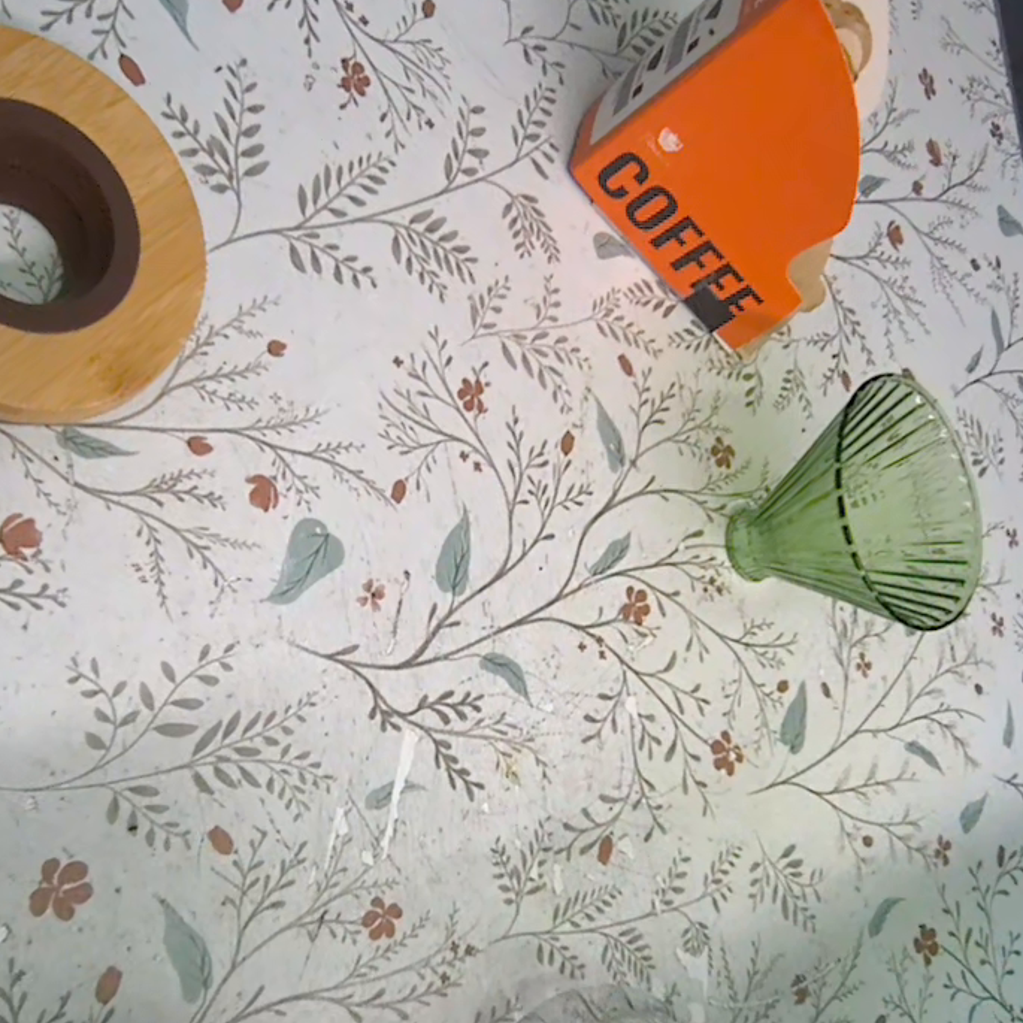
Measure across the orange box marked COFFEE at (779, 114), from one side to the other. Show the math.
Actual span ≈ 8.9 cm
Edge pixels: (687, 17), (855, 195)
Span in the image = √((855 - 687)² + (195 - 17)²) = 245 px
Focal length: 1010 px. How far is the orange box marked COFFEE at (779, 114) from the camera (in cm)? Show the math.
Distance = focal length × actual span / span in the image = 1010 × 8.9 / 245 = 36.7 cm
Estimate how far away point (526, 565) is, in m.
0.39
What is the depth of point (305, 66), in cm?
35.5
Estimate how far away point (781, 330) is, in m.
0.49
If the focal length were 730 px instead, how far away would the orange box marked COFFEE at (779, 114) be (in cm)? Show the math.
Distance = focal length × actual span / span in the image = 730 × 8.9 / 245 = 26.5 cm
